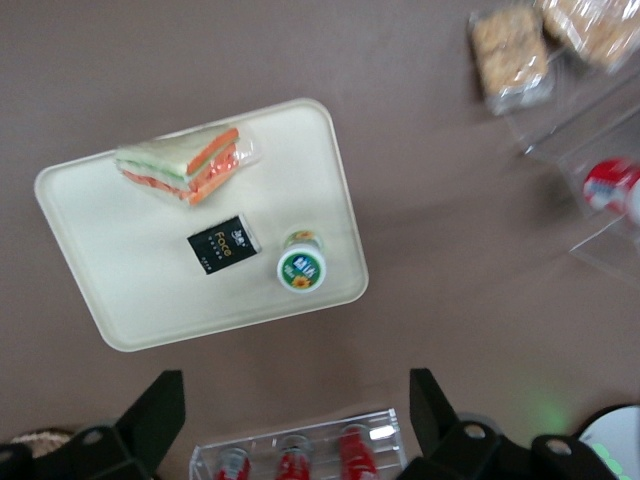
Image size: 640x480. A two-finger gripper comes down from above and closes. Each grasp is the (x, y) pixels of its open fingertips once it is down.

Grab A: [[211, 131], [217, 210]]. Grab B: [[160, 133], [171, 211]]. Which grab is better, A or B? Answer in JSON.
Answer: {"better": "B", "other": "misses"}

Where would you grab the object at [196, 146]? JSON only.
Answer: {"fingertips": [[160, 131], [172, 215]]}

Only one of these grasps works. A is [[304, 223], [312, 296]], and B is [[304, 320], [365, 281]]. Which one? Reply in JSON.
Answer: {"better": "A", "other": "misses"}

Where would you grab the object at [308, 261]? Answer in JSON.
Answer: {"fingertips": [[271, 257], [334, 265]]}

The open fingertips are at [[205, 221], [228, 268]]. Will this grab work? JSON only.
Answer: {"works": true}

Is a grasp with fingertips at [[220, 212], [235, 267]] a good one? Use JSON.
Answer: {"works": true}

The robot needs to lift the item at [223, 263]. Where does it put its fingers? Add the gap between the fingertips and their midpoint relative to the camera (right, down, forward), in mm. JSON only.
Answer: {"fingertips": [[212, 215], [240, 266]], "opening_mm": 74, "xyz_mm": [-124, 1, 491]}

